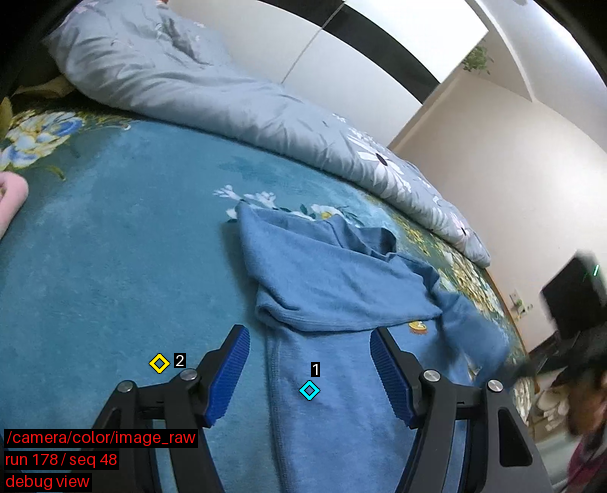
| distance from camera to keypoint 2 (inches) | 4.7 |
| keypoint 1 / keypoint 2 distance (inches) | 4.3 |
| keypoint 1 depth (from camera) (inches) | 6.2 |
